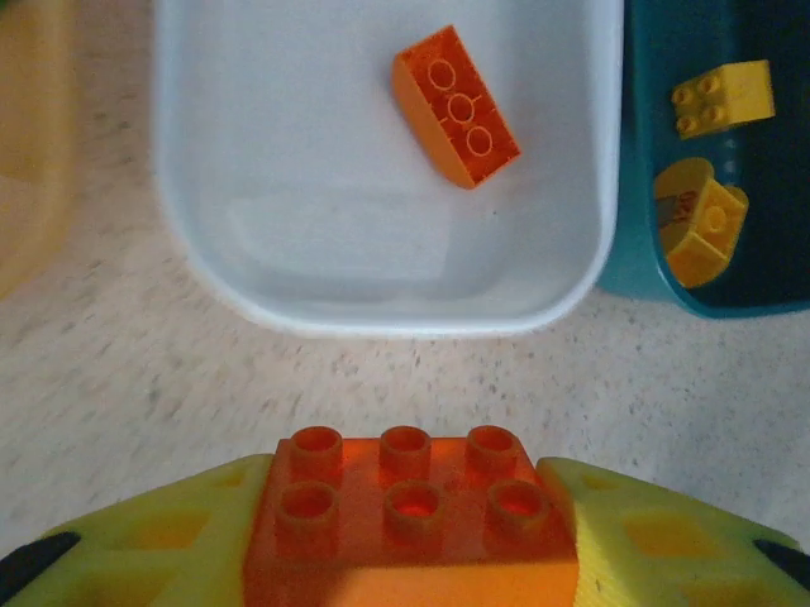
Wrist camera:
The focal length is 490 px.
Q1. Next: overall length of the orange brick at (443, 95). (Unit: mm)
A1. about 63 millimeters

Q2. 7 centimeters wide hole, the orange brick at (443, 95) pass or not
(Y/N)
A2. Y

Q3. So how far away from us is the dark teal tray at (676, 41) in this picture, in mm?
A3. about 293 millimeters

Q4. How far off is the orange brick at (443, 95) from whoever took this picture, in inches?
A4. about 8.4 inches

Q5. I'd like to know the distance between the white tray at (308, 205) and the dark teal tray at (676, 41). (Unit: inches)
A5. about 9.8 inches

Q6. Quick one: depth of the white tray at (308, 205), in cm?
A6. about 20.8 centimeters

